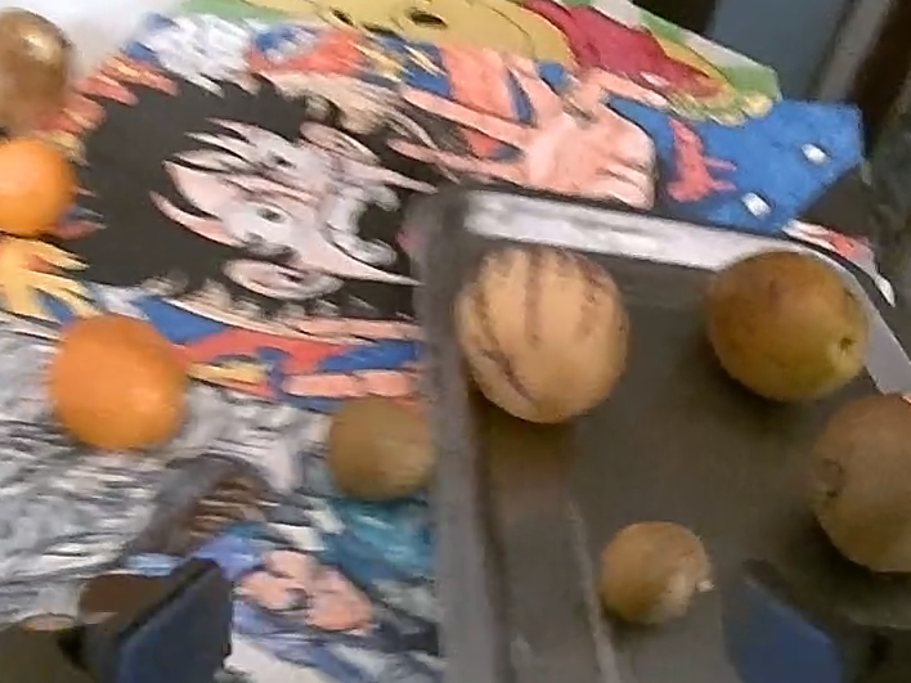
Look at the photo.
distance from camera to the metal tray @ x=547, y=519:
262 millimeters
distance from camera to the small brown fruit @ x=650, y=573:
232 millimeters
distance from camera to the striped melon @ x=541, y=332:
268 millimeters
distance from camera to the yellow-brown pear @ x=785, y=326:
305 millimeters
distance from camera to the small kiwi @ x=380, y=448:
239 millimeters
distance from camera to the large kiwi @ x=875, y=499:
255 millimeters
